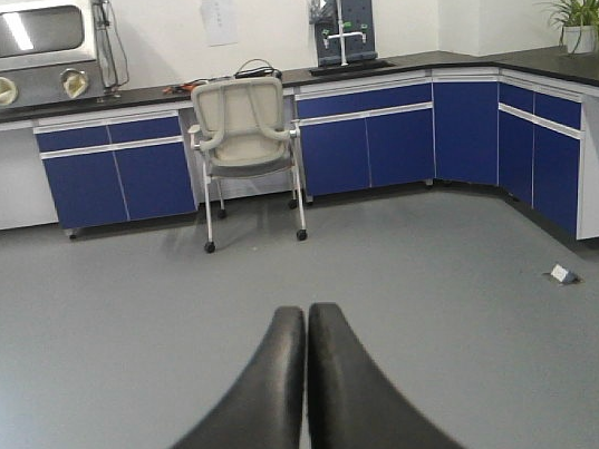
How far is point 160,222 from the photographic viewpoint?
324.2cm

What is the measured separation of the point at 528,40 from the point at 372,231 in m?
1.45

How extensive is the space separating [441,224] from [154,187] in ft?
5.15

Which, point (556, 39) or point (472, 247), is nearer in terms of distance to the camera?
point (472, 247)

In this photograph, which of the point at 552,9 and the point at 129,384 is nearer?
the point at 129,384

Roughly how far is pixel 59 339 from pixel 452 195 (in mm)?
2039

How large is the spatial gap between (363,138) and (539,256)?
1.16m

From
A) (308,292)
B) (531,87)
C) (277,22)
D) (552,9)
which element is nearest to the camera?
(308,292)

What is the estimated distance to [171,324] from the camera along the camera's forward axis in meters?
2.04

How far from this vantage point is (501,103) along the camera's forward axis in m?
2.68

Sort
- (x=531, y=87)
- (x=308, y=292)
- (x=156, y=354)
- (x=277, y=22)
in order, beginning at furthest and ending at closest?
(x=277, y=22) → (x=531, y=87) → (x=308, y=292) → (x=156, y=354)

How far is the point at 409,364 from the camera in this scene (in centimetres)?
162.0

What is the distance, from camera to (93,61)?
2969mm

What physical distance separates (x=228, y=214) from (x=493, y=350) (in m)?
1.88

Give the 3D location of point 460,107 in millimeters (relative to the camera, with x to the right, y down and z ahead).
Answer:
(845, -618, 2871)

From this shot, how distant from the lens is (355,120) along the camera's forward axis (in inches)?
117.95

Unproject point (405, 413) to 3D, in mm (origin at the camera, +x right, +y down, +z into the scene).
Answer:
(15, 26, 78)

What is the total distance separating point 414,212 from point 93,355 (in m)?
1.66

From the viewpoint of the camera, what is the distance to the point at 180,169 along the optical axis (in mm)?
3059

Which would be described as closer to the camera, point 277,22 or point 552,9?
point 552,9

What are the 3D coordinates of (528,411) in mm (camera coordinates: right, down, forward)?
(617, 505, 1507)

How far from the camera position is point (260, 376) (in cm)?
8.6

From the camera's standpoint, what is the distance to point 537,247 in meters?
2.38
